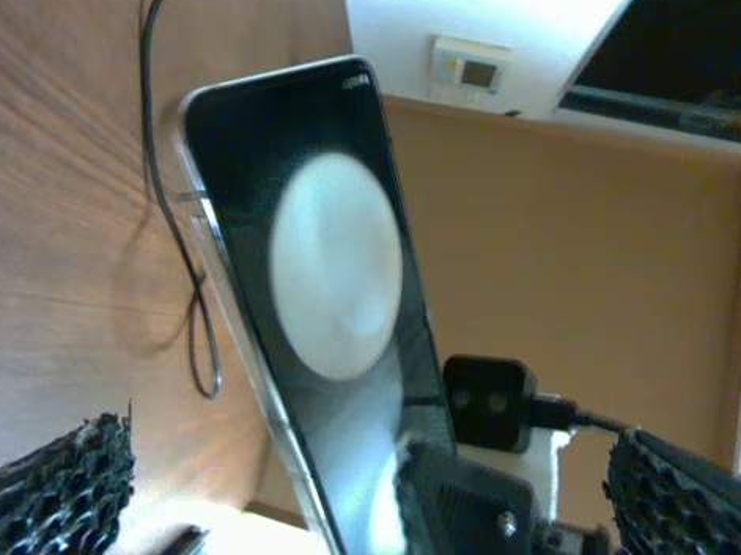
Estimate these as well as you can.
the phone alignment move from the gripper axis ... 1.9 centimeters left / 4.7 centimeters up.
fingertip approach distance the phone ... 4.1 centimeters.
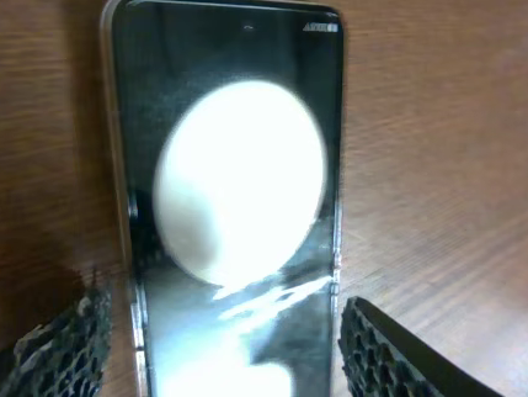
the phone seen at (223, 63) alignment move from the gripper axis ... 0.1 centimeters left / 5.5 centimeters up.
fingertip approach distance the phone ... 2.4 centimeters.
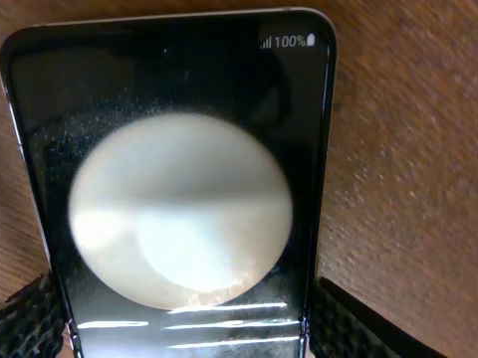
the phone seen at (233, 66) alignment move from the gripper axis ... 1.0 centimeters right / 6.3 centimeters up.
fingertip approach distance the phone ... 0.8 centimeters.
